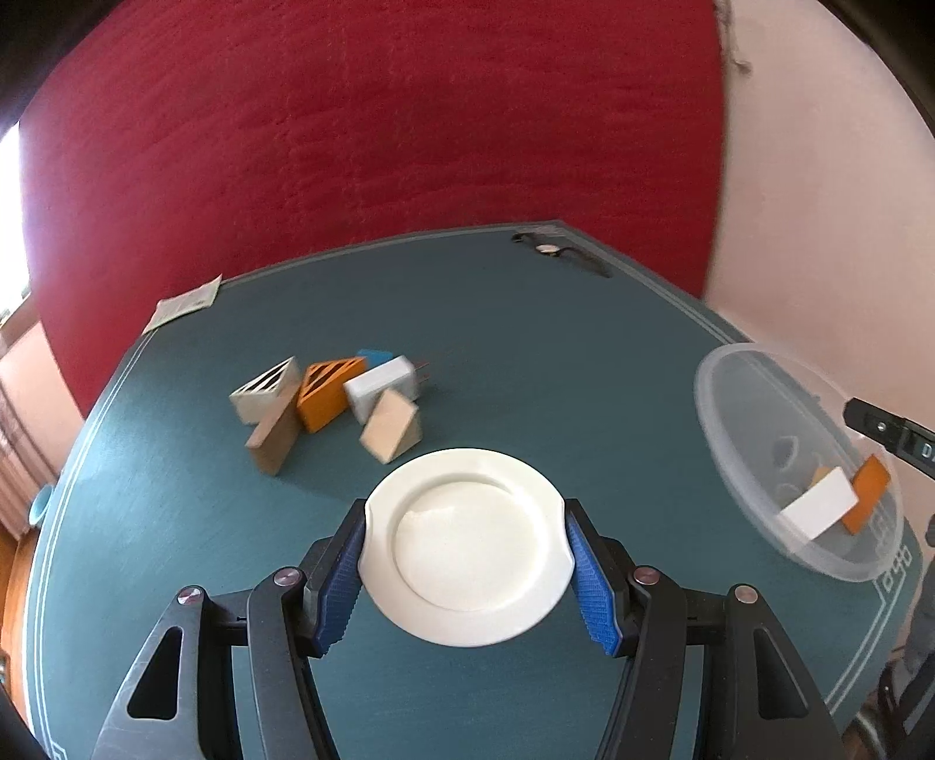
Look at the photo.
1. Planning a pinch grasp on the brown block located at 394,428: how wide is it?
3.5 centimeters or so.
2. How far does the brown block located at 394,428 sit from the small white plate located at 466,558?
Straight line: 12.7 centimeters.
